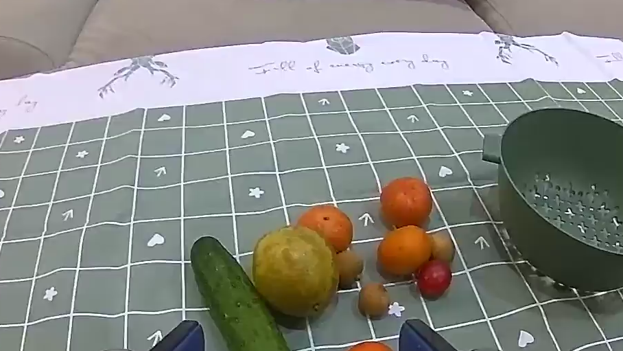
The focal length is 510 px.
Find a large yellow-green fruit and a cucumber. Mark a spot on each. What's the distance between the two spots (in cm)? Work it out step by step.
Large yellow-green fruit: pixel (294, 270), depth ≈ 35.9 cm
Cucumber: pixel (242, 318), depth ≈ 35.3 cm
Gap in the image plane ≈ 5.0 cm
Depth gap = 35.9 - 35.3 = 0.6 cm
Straight-line distance = √(gap in the image plane² + depth gap²) = √(5.0² + 0.6²) = 5.0 cm
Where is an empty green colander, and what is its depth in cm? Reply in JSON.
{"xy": [595, 199], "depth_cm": 47.9}
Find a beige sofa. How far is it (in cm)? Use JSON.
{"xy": [298, 3], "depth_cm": 80.4}
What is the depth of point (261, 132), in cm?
56.0
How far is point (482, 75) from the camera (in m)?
0.66
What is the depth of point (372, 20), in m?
0.78
